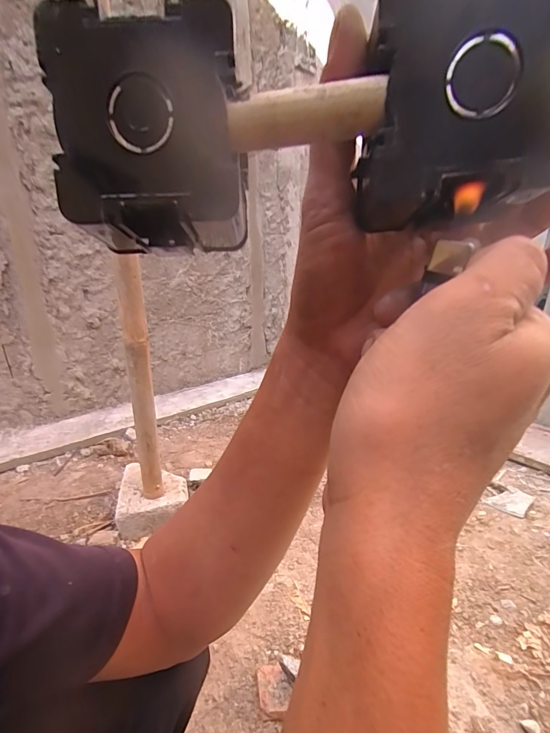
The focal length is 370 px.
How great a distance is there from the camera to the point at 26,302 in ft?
4.956

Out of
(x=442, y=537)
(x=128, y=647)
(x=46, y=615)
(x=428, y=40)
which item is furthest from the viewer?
(x=128, y=647)

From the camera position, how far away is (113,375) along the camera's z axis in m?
1.789

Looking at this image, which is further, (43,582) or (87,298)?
(87,298)

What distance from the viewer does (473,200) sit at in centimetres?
15.9

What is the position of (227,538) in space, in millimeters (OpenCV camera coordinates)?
(-33, 118, 230)

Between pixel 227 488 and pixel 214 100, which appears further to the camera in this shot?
pixel 227 488

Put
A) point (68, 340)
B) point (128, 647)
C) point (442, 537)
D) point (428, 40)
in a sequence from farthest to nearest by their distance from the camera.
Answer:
point (68, 340)
point (128, 647)
point (428, 40)
point (442, 537)

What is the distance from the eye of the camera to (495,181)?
0.149m

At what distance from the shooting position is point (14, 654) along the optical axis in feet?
0.563

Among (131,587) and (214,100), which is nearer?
(214,100)

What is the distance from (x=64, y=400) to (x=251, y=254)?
1.210 metres

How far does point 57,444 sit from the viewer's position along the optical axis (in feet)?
4.661

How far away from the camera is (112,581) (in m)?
0.222

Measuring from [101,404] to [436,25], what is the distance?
6.174 feet

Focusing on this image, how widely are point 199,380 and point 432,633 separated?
2023 mm

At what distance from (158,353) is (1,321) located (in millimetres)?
666

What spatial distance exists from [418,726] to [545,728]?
0.770 metres

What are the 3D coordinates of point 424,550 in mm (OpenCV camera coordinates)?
(41, 52, 97)

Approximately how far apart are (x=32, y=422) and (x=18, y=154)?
1019mm

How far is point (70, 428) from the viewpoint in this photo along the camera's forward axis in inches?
60.92

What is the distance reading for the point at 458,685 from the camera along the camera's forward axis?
565 mm

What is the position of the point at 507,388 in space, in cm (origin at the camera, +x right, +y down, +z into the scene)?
(6.4, 0.8, 10.7)
